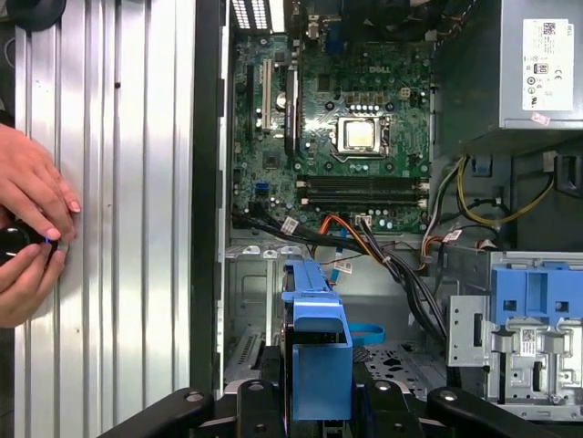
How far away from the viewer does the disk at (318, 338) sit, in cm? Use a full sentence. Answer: The distance from the camera to the disk at (318, 338) is 12.9 centimetres.
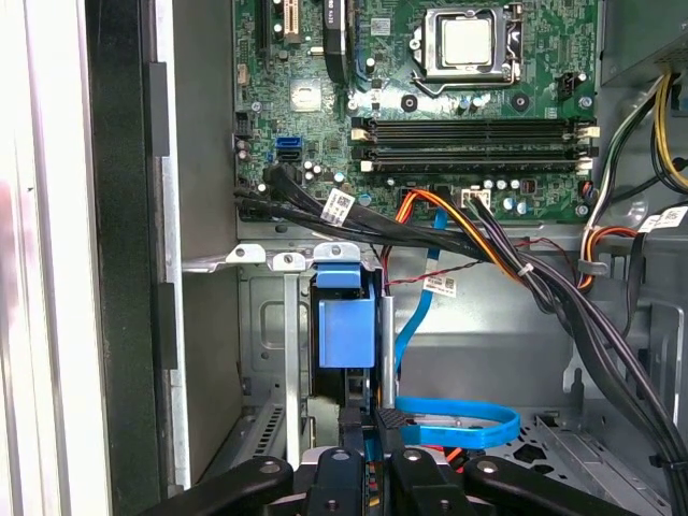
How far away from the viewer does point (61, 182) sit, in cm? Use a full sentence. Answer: The distance from the camera to point (61, 182) is 32.6 centimetres.
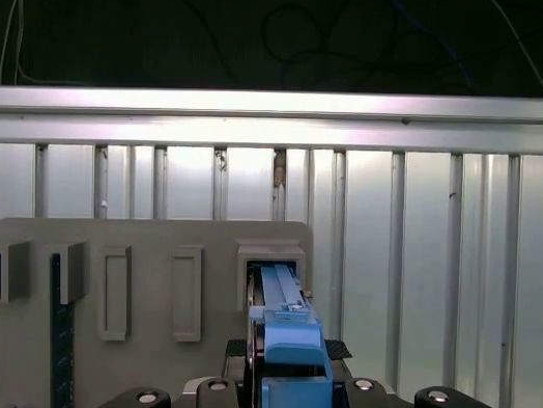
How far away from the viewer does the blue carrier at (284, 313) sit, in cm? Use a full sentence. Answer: The distance from the camera to the blue carrier at (284, 313) is 16.8 centimetres.
